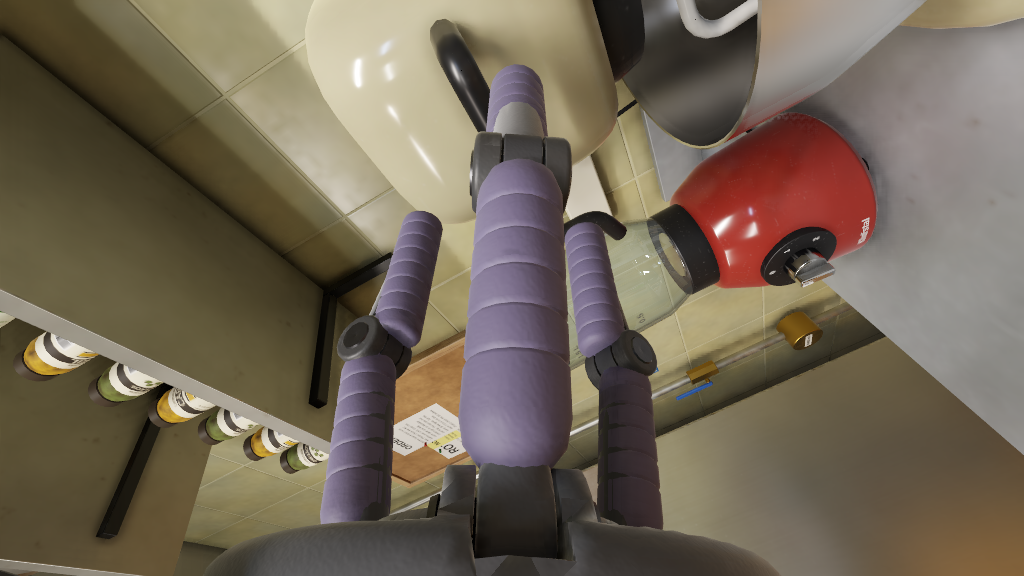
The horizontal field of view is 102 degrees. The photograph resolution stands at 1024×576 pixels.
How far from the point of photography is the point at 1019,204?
28.7cm

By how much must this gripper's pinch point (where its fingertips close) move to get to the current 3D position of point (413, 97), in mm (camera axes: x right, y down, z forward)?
(-37, -52, 36)

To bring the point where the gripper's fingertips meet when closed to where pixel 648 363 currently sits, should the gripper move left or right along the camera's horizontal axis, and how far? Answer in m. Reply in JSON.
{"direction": "right", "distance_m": 0.038}

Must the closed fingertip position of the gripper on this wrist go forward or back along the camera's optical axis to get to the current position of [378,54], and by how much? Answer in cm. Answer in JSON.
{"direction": "forward", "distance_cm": 2.7}

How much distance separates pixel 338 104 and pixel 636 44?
13.8 cm

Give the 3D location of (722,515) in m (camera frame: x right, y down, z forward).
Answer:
(0.527, 0.570, 1.055)

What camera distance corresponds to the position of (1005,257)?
314 millimetres

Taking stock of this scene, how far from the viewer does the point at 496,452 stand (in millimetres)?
45

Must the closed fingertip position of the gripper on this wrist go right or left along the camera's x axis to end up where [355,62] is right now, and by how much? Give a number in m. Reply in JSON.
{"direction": "left", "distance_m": 0.057}

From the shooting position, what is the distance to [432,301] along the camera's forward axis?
837mm

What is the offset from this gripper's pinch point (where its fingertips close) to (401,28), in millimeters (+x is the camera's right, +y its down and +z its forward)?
(-38, -71, 23)

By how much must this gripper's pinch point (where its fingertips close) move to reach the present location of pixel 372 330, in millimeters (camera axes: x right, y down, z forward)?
(-35, 34, -19)

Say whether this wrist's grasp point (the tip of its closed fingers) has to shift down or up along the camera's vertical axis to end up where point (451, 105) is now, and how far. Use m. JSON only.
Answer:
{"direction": "up", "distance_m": 0.050}

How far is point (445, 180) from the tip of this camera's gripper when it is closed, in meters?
0.074

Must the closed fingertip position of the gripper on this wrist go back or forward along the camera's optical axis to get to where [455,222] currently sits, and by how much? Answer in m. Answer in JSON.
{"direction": "forward", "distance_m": 0.088}

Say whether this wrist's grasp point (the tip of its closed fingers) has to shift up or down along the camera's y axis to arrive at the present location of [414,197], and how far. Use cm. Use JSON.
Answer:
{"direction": "up", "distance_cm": 2.1}

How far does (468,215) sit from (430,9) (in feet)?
0.291

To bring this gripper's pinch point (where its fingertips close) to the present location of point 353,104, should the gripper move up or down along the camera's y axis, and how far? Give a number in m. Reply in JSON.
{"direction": "up", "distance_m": 0.050}

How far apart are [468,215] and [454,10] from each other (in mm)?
88

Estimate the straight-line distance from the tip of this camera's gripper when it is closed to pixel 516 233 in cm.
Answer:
7.4
